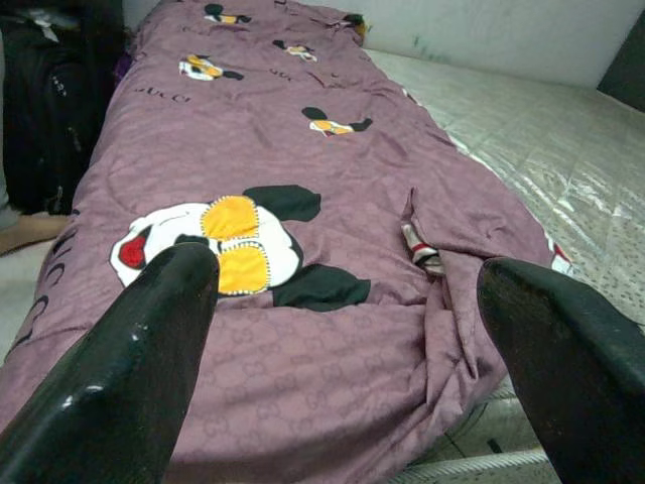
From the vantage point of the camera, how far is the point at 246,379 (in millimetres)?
300

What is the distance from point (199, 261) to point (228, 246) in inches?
14.51

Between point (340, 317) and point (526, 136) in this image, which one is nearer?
point (340, 317)

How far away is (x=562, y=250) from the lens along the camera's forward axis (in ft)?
2.084

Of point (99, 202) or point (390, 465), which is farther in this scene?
point (99, 202)

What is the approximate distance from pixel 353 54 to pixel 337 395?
3.839ft

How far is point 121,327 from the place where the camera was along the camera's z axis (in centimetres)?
6.4

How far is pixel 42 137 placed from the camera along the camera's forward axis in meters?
0.943

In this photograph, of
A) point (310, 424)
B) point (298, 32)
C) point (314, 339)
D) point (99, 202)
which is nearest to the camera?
point (310, 424)

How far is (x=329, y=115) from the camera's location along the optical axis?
32.92 inches

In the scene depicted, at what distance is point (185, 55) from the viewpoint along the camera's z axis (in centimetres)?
92.2

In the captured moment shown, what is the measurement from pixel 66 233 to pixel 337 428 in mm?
367

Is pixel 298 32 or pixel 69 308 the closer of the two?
pixel 69 308

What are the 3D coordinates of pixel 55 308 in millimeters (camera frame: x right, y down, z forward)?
(-233, 59, 355)

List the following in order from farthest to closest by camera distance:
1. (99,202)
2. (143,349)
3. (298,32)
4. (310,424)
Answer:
(298,32), (99,202), (310,424), (143,349)

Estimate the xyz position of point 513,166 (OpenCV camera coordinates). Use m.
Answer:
(0.399, -0.154, 0.867)

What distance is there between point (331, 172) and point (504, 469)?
436 millimetres

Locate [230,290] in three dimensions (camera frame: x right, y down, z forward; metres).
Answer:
(-0.091, 0.049, 0.395)

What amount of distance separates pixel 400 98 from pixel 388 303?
722 mm

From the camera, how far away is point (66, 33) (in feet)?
3.293

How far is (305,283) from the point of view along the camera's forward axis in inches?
16.16

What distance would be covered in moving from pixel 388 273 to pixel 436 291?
6.1cm

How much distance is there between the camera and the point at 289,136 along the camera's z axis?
0.718 meters
